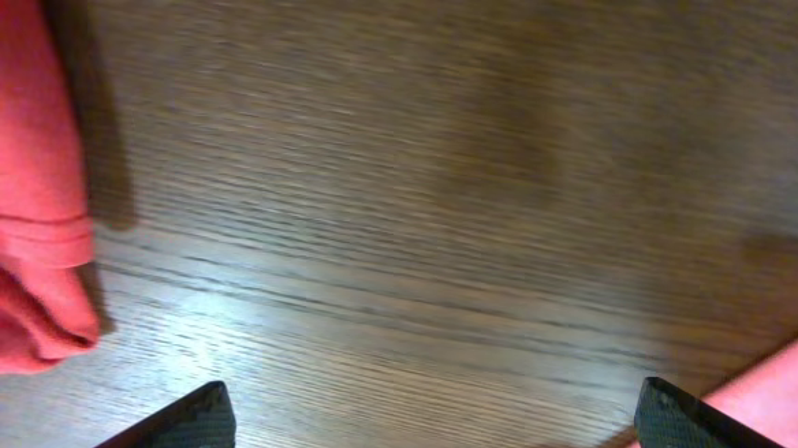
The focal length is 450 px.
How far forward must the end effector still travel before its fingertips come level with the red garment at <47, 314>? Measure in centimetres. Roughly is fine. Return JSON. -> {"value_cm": 5}
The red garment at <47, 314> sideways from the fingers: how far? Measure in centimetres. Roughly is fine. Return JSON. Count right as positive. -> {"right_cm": -13}
